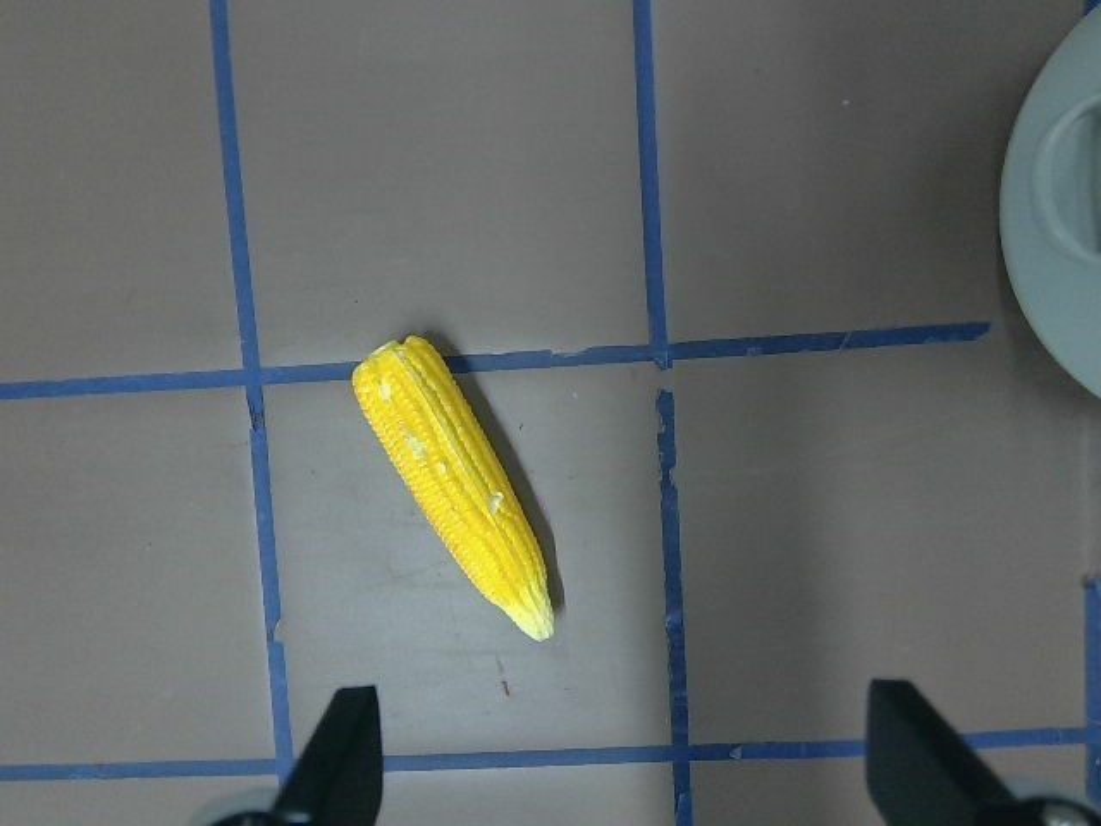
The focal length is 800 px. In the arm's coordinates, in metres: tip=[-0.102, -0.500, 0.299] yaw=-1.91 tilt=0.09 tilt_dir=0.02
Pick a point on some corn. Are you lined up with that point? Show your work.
Corn: pixel (415, 405)
Where the gripper would land: (598, 501)
Gap right in the image ≈ -0.096 m
Gap up in the image ≈ 0.058 m
Image right, in the arm's axes = (cos(yaw), sin(yaw)) = (cos(-1.91), sin(-1.91)) = (-0.333, -0.943)
Image up, in the arm's axes = (-sin(yaw), cos(yaw)) = (0.943, -0.333)
Move = gap right × image right + gap up × image up = -0.096 × (-0.333, -0.943) + 0.058 × (0.943, -0.333) = (0.087, 0.071) m
Goal = tip + move = (-0.102, -0.500) + (0.087, 0.071) = (-0.015, -0.429) m
Length of the move = √(0.087² + 0.071²) = 0.112 m
Lined up (within 0.02 m)? 0.112 ≥ 0.02, so no
